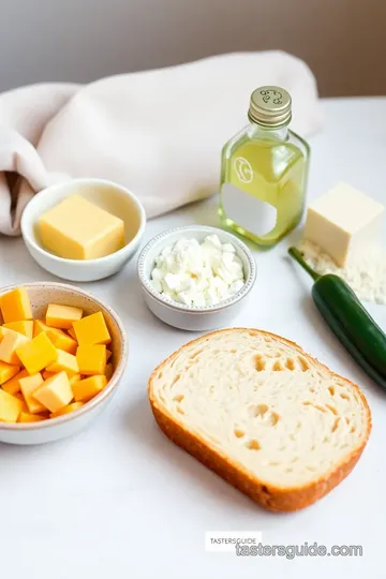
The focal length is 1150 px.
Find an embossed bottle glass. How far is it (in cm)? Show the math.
Position in the image: (264, 172)
Edges: (257, 242), (272, 87)
Span in pixels = sqrt((272 - 257)^2 + (242 - 87)^2) = 156 px
Actual span: about 11.2 cm
Depth = focal length * actual span / span in pixels = 1150 * 11.2 / 156 = 82.6 cm
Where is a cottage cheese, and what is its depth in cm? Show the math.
Position in the image: (198, 271)
Edges: (151, 273), (242, 270)
Span in pixels = sqrt((242 - 151)^2 + (273 - 270)^2) = 91 px
Actual span: about 6.3 cm
Depth = focal length * actual span / span in pixels = 1150 * 6.3 / 91 = 79.6 cm
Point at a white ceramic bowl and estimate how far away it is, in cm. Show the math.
Position in the image: (100, 198)
Edges: (24, 239), (145, 216)
Span in pixels = sqrt((145 - 24)^2 + (239 - 216)^2) = 123 px
Actual span: about 9.1 cm
Depth = focal length * actual span / span in pixels = 1150 * 9.1 / 123 = 85.1 cm
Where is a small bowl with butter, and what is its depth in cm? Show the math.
Position in the image: (83, 228)
Edges: (23, 234), (145, 222)
Span in pixels = sqrt((145 - 23)^2 + (234 - 222)^2) = 123 px
Actual span: about 8.8 cm
Depth = focal length * actual span / span in pixels = 1150 * 8.8 / 123 = 82.3 cm
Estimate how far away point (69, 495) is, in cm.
71.7
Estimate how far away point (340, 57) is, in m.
1.089
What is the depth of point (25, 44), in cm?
103.1
